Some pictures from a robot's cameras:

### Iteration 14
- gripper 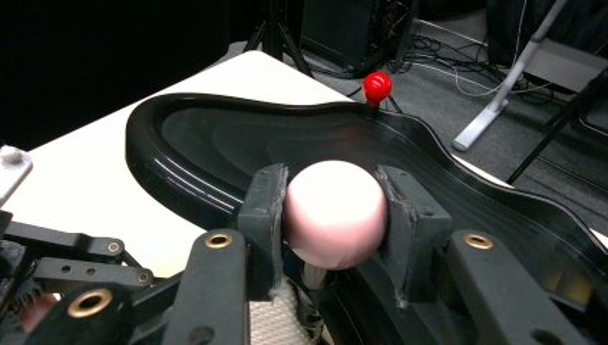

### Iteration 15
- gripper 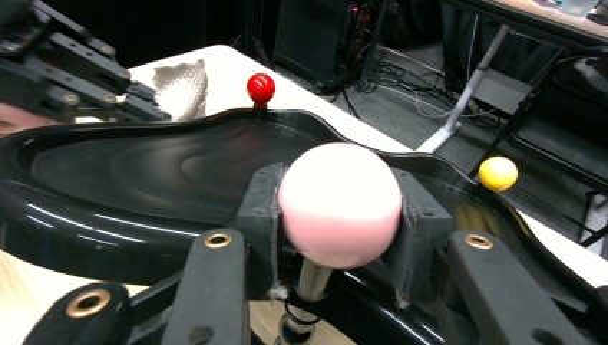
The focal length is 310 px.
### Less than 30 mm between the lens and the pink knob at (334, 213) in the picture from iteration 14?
No

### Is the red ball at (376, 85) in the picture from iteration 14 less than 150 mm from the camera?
No

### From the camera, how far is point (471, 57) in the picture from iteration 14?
Roughly 1918 mm.

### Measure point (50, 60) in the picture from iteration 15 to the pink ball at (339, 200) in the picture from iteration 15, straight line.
roughly 232 mm

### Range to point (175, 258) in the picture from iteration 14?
341 mm or so.

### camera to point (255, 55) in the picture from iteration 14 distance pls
Looks like 630 mm.

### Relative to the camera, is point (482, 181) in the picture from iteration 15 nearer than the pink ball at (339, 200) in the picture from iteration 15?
No

